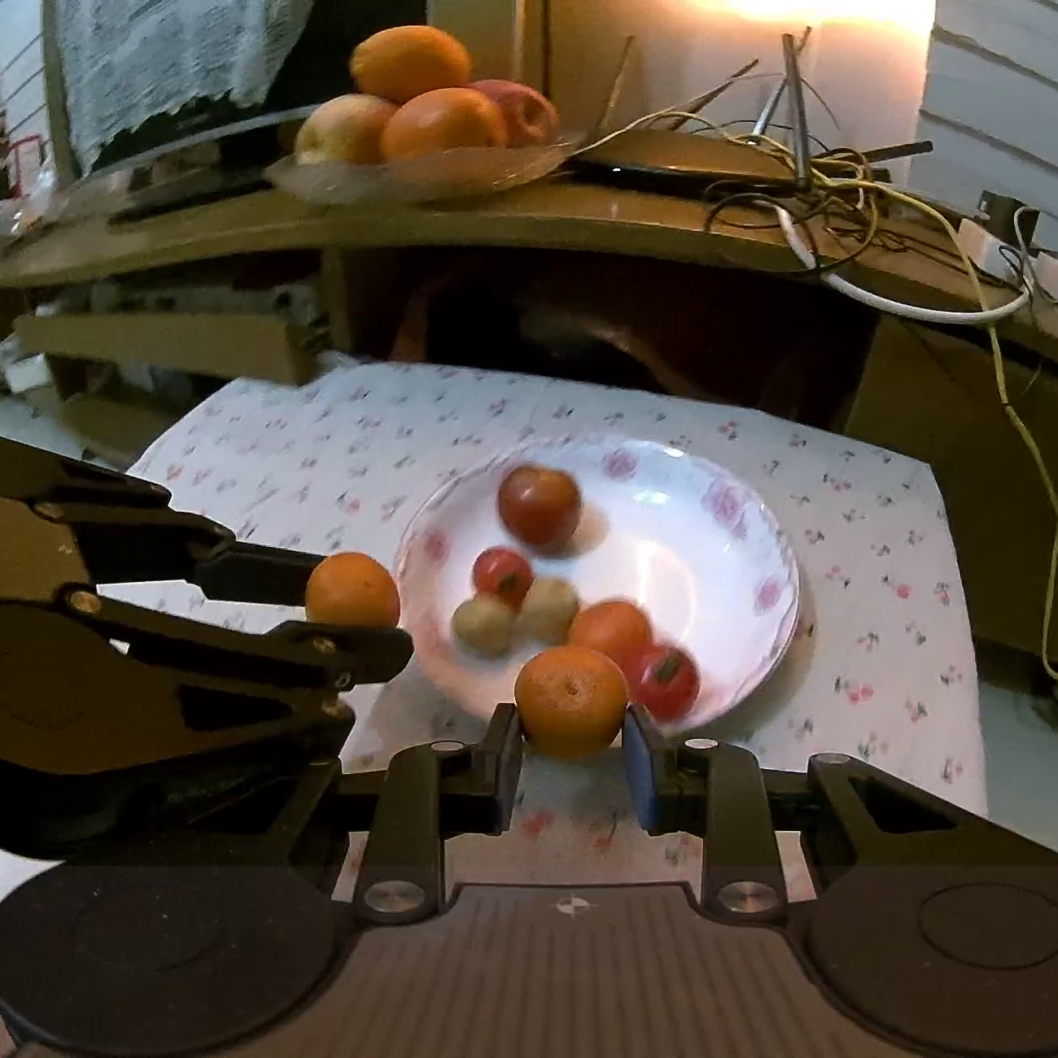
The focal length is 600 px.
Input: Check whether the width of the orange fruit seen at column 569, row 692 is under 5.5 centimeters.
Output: Yep
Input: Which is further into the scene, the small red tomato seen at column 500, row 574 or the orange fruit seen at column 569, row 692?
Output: The small red tomato
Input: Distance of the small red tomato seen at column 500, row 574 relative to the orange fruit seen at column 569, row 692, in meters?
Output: 0.123 meters
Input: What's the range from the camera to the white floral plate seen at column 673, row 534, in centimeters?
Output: 30.6 centimeters
